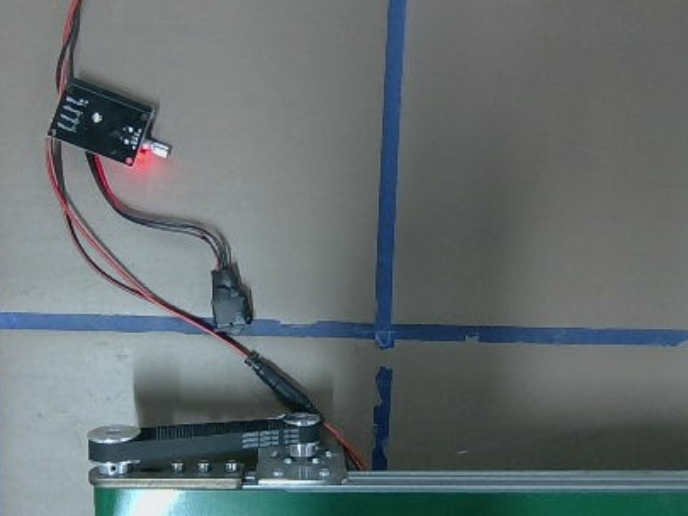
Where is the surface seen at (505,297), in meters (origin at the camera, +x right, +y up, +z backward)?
(0.097, -0.024, -0.480)

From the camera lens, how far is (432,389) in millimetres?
482

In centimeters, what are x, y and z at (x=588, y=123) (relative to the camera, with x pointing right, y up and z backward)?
(14.2, 7.8, -47.6)

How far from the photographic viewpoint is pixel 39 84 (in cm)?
45.6

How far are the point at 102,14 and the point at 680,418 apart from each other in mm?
421

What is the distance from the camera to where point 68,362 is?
46.9cm

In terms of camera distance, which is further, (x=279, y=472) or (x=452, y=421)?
(x=452, y=421)

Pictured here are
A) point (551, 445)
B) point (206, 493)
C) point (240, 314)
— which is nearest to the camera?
point (206, 493)

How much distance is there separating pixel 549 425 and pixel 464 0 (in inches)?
10.12

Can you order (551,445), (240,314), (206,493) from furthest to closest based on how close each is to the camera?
(551,445) > (240,314) > (206,493)

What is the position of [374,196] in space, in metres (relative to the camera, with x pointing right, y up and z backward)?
(0.018, 0.036, -0.472)

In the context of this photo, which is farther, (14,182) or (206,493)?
(14,182)

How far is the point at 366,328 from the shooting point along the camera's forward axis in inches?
18.78

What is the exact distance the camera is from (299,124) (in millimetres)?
466

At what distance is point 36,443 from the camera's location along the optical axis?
471 millimetres

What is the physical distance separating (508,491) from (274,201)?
0.689 ft

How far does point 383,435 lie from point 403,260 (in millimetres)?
109

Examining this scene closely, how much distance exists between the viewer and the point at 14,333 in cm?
46.6

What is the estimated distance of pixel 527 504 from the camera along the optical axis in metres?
0.41

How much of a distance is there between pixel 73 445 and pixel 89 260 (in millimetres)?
116

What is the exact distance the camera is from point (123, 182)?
46.3cm

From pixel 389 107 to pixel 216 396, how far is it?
0.20 metres

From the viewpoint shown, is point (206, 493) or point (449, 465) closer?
point (206, 493)
